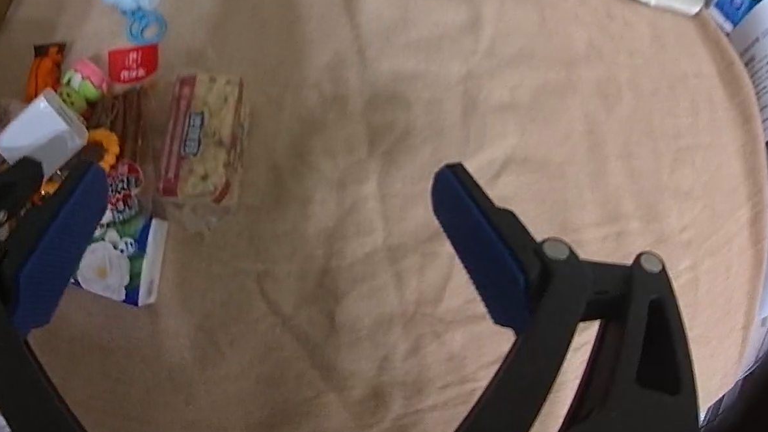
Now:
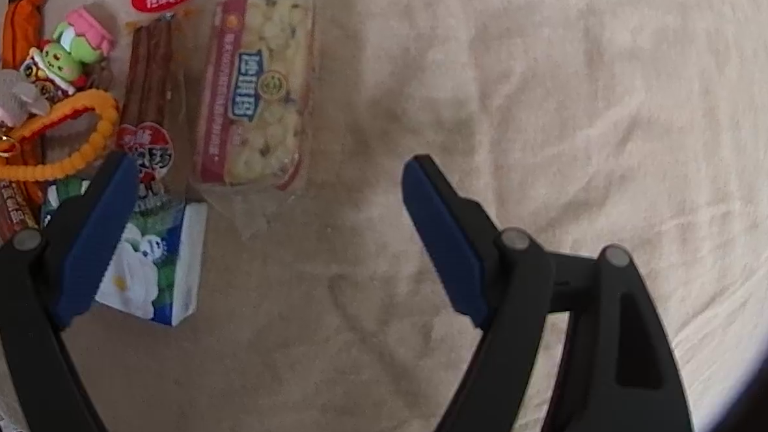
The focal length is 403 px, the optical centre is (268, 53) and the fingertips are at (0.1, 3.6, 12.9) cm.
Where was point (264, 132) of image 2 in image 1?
[204, 164]
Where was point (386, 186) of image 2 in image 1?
[295, 207]
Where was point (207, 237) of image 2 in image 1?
[167, 243]
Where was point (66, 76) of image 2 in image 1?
[77, 109]
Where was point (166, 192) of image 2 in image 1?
[138, 206]
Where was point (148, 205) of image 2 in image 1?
[125, 216]
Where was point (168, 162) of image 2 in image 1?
[139, 185]
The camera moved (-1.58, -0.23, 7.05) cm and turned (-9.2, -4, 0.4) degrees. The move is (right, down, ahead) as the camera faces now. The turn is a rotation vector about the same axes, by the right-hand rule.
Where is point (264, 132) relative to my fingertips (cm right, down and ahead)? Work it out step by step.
Same point in image 1: (204, 164)
Lens distortion: too large to triangulate
Depth by eye ≈ 13.0 cm
Right of the camera = (x − centre x) × depth ÷ focal length = (264 − 268) × 13.0 ÷ 403 = -0.1 cm
Down from the camera = (y − centre y) × depth ÷ focal length = (132 − 53) × 13.0 ÷ 403 = 2.5 cm
Offset = (right, down, depth) − fingertips = (-0.1, 2.5, 13.0) − (0.1, 3.6, 12.9) = (-0.2, -1.1, 0.1) cm
Is that point where the fingertips would close? yes
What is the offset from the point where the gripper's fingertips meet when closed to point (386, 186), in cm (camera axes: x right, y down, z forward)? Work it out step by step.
Same point in image 1: (295, 207)
Lens distortion: too large to triangulate
Depth by eye ≈ 14.8 cm
Right of the camera ≈ 4.7 cm
Down from the camera ≈ 5.2 cm
Offset = (right, down, depth) − fingertips = (4.7, 5.2, 14.8) − (0.1, 3.6, 12.9) = (4.6, 1.6, 1.9) cm
Is that point where the fingertips would close? no
